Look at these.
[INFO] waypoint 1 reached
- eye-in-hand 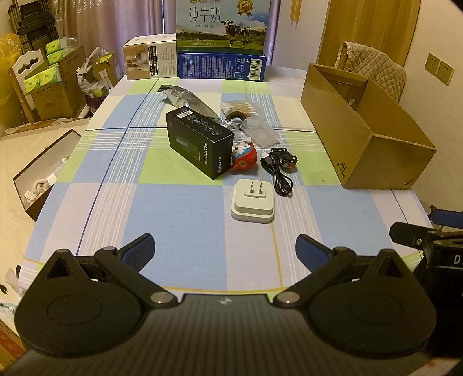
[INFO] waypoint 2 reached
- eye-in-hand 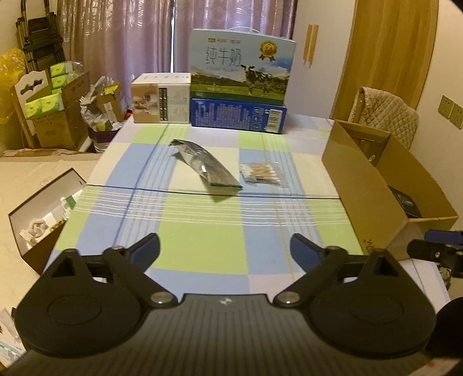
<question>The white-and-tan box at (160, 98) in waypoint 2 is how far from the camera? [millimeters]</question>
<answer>576</answer>
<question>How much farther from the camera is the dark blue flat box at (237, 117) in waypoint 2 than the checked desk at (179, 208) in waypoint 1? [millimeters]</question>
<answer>283</answer>
